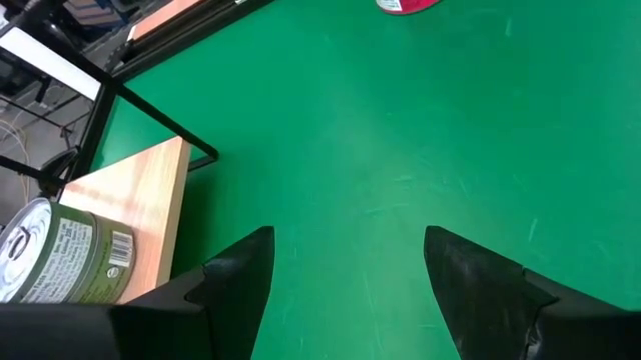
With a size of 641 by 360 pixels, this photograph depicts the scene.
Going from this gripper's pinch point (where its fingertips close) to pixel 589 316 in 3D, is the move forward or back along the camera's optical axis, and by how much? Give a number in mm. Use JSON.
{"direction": "back", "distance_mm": 59}

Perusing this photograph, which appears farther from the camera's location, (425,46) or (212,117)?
(212,117)

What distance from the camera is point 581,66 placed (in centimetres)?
20.5

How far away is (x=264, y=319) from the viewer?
0.775ft

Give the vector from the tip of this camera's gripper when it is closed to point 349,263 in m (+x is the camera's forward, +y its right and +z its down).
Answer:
(0.114, 0.008, 0.037)

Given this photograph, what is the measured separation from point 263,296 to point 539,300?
65 millimetres

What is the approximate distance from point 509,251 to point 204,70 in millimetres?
406

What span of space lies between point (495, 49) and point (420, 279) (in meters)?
0.177

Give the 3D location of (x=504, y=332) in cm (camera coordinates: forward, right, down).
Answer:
(6.9, 3.9, 3.2)

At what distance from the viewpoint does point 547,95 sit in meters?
0.207

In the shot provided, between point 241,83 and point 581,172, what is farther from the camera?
point 241,83

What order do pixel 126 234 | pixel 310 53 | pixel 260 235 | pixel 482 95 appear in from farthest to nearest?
pixel 310 53 → pixel 126 234 → pixel 482 95 → pixel 260 235

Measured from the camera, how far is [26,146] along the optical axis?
9.496 ft

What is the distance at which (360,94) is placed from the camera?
0.283 meters

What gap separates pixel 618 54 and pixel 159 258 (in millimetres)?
342

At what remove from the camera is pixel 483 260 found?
0.080 metres

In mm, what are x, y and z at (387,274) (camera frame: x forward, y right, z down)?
(208, 41, 59)

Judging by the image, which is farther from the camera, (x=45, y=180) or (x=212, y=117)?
(x=45, y=180)

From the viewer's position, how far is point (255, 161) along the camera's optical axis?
12.19 inches

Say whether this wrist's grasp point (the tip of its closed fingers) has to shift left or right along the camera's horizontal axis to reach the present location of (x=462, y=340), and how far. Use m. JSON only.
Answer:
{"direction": "right", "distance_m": 0.027}

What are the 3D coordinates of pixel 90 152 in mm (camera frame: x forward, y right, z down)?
(467, -338, -44)

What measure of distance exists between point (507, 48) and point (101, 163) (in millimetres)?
499

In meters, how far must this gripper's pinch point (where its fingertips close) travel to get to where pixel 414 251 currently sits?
0.111

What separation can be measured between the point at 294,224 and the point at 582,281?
18.2cm

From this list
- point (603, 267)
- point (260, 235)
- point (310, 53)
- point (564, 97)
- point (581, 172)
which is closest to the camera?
point (260, 235)

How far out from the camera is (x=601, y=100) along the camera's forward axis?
0.628 ft

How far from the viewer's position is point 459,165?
0.215 meters
